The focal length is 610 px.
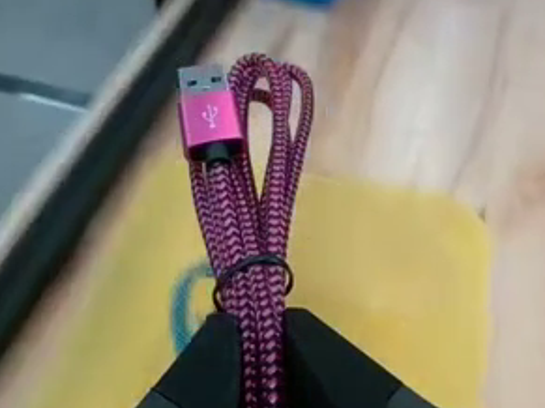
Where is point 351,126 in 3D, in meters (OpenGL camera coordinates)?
(0.043, 0.043, -0.353)

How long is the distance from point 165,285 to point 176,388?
207 millimetres

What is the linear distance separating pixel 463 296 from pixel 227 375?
223 mm

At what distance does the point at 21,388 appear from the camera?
0.784 ft

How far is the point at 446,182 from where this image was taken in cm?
32.7

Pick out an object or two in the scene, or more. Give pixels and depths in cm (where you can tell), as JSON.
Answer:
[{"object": "pink-shelled USB plug", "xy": [206, 115], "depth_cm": 13.2}, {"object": "magenta-red cable", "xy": [251, 231]}]

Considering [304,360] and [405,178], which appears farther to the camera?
[405,178]

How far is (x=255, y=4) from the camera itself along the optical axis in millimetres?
433

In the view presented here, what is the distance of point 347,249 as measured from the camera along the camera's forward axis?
0.969 feet

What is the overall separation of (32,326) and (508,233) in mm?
228

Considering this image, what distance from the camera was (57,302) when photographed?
26.6cm

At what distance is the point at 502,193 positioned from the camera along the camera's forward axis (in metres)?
0.32

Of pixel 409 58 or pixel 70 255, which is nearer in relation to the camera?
pixel 70 255

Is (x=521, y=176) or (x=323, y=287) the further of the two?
(x=521, y=176)

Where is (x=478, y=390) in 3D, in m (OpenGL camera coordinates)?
(0.082, -0.075, -0.252)

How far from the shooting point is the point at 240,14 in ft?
1.40

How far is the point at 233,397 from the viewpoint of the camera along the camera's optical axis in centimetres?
7.2

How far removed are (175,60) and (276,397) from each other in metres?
0.31
